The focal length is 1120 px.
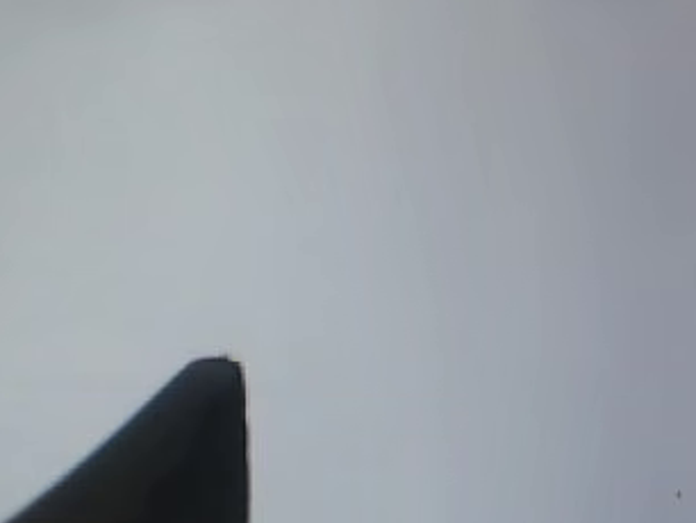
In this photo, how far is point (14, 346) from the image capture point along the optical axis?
0.910 feet

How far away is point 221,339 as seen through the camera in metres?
0.28

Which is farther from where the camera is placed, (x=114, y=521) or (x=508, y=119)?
(x=508, y=119)

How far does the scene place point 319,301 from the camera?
27.3 centimetres

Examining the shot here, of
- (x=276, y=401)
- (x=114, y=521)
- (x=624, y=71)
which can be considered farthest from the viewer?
(x=276, y=401)

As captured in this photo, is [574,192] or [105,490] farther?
[574,192]

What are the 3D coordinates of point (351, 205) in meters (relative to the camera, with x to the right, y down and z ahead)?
(0.001, -0.013, 0.267)

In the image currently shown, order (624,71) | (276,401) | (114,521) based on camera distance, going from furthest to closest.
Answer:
(276,401) → (624,71) → (114,521)

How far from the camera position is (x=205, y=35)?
0.26 meters

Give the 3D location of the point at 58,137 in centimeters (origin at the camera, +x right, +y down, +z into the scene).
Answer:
(-6.6, -2.9, 26.5)

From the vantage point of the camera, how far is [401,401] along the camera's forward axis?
0.914 ft

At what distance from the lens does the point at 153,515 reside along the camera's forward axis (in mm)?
95

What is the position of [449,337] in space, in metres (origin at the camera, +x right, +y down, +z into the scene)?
(0.025, 0.019, 0.274)

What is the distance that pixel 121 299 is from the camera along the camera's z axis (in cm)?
27.4

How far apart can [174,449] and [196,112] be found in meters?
0.17

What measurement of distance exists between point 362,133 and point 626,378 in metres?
0.09

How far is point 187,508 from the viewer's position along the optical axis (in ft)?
0.34

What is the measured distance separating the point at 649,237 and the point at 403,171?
2.44 inches

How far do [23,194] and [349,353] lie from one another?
0.08 metres

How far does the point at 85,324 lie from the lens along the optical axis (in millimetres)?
276

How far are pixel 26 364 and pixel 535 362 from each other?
0.397 ft
